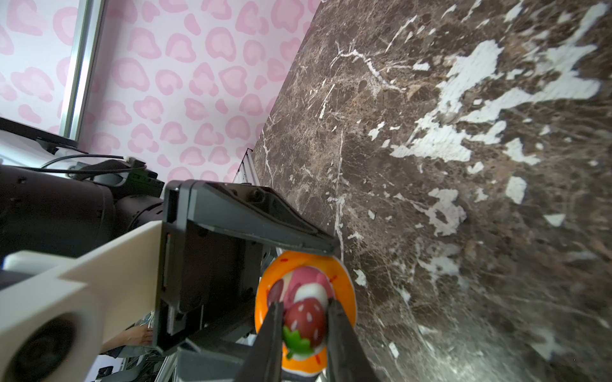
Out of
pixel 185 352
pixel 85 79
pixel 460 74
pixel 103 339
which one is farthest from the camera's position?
pixel 85 79

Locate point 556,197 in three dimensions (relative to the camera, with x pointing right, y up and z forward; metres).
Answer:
(0.134, -0.003, 0.113)

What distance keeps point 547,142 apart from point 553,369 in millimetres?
109

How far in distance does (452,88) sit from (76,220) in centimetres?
28.9

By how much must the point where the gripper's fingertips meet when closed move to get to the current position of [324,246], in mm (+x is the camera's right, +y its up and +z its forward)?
(9, 25, 12)

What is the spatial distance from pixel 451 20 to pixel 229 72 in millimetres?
516

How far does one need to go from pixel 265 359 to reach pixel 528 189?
16.0 cm

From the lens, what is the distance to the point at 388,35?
0.268 m

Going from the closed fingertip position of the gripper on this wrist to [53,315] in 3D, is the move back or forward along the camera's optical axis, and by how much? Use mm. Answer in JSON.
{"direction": "back", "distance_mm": 25}

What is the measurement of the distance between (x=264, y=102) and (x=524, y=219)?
617 mm

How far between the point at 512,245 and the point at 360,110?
19.9cm

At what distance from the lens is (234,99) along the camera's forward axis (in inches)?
23.60

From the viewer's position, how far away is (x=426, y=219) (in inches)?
6.51

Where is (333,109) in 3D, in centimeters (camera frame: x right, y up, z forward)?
(4.5, 11.7, 32.4)

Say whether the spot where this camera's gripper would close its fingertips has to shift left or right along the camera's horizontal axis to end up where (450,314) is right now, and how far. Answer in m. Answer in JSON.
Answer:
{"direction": "right", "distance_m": 0.093}

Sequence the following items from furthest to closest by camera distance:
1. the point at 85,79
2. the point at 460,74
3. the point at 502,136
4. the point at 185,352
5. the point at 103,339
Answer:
the point at 85,79 > the point at 460,74 > the point at 502,136 > the point at 185,352 > the point at 103,339

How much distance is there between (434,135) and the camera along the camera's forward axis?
179mm

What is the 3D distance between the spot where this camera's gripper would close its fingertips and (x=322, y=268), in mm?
21

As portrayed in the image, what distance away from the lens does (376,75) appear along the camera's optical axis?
26.2 centimetres

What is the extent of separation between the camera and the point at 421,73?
0.208 meters

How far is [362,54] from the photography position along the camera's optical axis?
0.302m

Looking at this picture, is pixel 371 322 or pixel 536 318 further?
pixel 371 322

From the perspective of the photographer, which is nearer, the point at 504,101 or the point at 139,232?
the point at 139,232

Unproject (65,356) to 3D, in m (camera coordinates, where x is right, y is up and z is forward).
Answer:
(-0.086, -0.055, 0.076)

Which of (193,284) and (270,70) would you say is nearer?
(193,284)

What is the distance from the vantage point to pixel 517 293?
115 millimetres

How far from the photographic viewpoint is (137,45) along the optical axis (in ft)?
1.590
